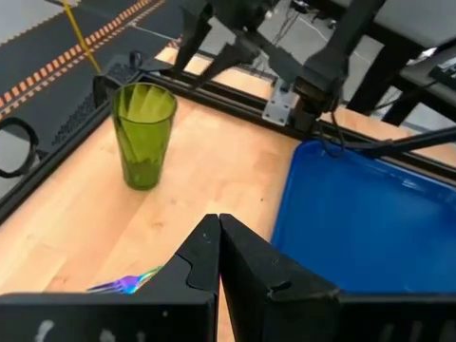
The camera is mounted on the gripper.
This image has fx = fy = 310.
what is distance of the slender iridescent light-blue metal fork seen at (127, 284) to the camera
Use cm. The slender iridescent light-blue metal fork seen at (127, 284) sits about 40.1 cm away.
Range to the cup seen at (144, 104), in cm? Close to 45.2 cm.
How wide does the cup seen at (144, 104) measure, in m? It measures about 0.074 m.
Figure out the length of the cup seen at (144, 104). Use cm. 16.6 cm or so.
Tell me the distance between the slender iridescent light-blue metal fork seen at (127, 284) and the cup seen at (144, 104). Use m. About 0.253 m apart.
